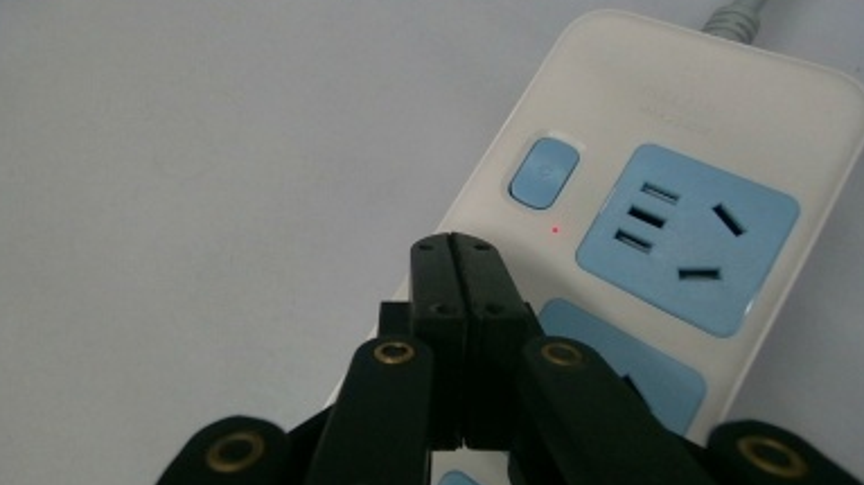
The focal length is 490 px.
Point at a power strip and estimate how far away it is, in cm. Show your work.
Pixel: (650, 192)
Opposite edges: (508, 121), (797, 273)
Size in pixels = √((797 − 508)² + (273 − 121)²) = 327 px
Actual size ≈ 6.8 cm
Distance from the camera = focal length × actual size ÷ size in pixels = 490 × 6.8 ÷ 327 = 10.2 cm
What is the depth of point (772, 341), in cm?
11.8
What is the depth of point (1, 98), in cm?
23.2
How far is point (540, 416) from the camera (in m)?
0.061
